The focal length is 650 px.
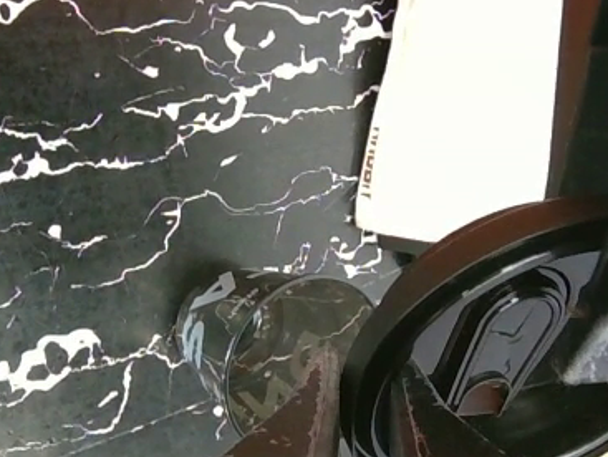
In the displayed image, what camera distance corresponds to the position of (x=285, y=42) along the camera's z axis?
372mm

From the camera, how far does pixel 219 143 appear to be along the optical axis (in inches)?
14.12

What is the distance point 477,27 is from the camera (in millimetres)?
404

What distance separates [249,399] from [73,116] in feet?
0.518

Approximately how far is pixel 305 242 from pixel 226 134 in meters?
0.080

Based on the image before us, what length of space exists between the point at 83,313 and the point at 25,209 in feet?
0.188

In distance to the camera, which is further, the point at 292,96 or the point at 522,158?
the point at 522,158

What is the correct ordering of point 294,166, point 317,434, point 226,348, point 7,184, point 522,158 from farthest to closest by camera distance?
point 522,158, point 294,166, point 7,184, point 226,348, point 317,434

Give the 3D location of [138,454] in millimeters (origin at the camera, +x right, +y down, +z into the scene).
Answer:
(-90, 123, 356)

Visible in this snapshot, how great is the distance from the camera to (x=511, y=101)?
419 mm

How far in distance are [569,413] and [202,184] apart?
0.243m

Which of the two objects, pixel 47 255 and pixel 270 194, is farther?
pixel 270 194

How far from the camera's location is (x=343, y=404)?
128 mm

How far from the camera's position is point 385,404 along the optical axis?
5.02 inches

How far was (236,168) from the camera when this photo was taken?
0.365 meters

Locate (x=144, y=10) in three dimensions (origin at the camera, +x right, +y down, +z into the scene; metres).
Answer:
(-0.076, -0.105, 0.330)

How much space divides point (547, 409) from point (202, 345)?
18.4 cm

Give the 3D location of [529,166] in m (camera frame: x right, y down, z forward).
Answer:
(0.151, -0.042, 0.425)

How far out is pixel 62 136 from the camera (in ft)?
1.042

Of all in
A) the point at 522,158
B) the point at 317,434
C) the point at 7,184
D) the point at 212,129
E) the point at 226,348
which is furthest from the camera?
the point at 522,158

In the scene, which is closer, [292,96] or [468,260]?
[468,260]

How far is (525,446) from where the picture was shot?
0.519ft

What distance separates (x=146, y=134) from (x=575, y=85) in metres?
0.255
